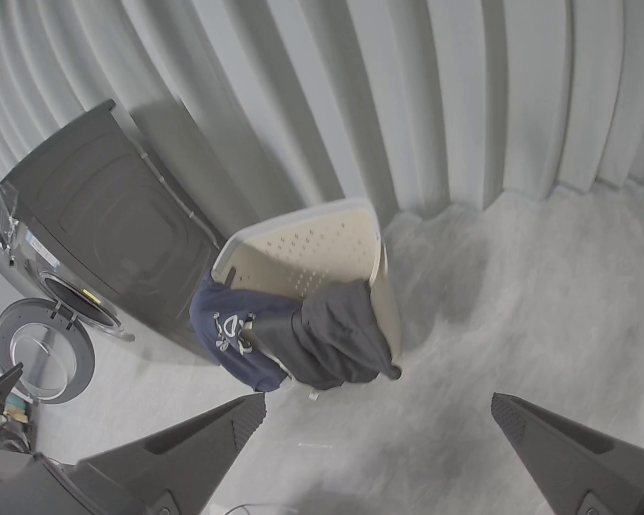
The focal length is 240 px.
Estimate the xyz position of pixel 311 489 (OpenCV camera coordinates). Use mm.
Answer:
(-53, 553, 446)

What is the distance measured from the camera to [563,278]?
0.489m

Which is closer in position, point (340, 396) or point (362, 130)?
point (340, 396)

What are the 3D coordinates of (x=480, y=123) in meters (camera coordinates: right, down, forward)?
(0.440, -0.406, 0.565)

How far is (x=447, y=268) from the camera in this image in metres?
0.694

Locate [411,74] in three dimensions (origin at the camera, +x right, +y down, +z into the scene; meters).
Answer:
(0.212, -0.490, 0.529)

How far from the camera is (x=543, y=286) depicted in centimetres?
50.9

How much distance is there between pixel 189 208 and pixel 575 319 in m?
1.237

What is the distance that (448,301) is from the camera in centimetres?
62.2

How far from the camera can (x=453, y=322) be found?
0.575 metres

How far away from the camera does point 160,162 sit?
782mm

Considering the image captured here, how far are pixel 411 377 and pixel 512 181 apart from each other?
2.654ft

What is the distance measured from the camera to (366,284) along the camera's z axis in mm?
334

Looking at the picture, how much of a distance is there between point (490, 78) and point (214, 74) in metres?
0.794

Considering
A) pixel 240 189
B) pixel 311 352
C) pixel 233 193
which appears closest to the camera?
pixel 311 352

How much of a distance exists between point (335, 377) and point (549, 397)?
0.496 metres

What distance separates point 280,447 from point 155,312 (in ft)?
1.643

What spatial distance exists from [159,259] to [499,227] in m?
1.101

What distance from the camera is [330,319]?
0.340 m

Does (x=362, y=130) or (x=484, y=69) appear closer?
(x=484, y=69)

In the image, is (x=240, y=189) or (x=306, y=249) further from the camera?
(x=240, y=189)

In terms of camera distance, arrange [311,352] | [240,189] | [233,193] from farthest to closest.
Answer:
1. [233,193]
2. [240,189]
3. [311,352]

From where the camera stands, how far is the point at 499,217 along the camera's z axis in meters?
0.734
